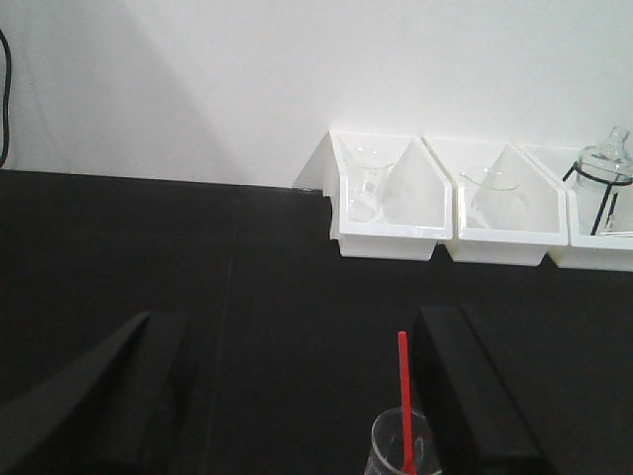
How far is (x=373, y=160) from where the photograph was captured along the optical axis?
2.619 feet

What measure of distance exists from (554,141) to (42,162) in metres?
0.854

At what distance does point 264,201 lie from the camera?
79.4cm

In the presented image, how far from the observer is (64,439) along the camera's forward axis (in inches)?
2.73

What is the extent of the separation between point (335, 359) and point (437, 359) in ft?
1.447

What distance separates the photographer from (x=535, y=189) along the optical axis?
719 millimetres

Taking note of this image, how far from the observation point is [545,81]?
30.93 inches

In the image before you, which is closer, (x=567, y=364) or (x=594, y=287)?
(x=567, y=364)

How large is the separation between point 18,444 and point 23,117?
824mm

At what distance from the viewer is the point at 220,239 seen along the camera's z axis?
2.258ft

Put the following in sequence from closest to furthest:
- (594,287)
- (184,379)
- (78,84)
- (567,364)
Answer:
(184,379), (567,364), (594,287), (78,84)

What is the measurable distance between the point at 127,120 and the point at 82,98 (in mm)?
70

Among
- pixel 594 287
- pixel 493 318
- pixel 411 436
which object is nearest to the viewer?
pixel 411 436

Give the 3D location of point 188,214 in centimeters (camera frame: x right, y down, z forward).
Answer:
(-17.7, -0.2, 73.9)

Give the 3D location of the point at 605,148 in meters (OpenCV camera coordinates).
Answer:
(0.425, -0.095, 0.697)

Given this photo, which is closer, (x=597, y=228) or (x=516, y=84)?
(x=597, y=228)

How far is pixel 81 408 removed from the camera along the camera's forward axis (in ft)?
0.248

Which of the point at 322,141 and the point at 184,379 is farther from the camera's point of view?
the point at 322,141

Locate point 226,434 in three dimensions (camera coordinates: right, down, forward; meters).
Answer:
(-0.068, 0.191, 0.428)

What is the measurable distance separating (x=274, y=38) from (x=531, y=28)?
38.7 cm

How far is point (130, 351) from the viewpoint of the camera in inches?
3.69

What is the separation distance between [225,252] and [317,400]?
0.856 feet

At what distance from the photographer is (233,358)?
0.504 m
